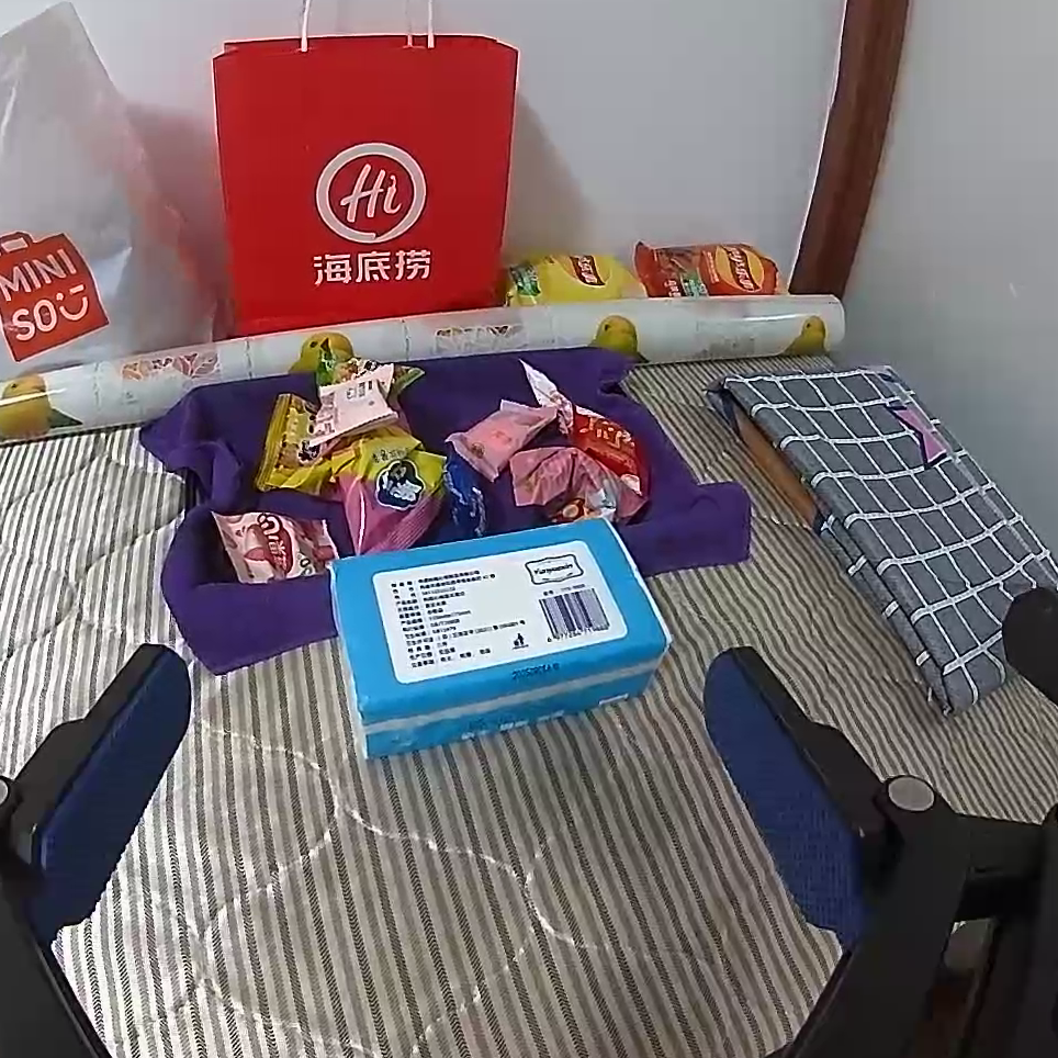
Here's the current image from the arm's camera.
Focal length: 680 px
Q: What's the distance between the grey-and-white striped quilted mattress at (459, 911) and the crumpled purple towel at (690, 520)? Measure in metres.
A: 0.271 metres.
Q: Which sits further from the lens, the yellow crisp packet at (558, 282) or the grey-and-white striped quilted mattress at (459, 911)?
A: The yellow crisp packet.
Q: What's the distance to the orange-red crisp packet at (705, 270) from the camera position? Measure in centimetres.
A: 67.8 centimetres.
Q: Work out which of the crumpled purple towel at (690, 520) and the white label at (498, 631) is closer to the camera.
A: The white label.
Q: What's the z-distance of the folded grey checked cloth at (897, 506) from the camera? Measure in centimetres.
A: 44.5 centimetres.
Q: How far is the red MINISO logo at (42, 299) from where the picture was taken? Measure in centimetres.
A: 44.5 centimetres.
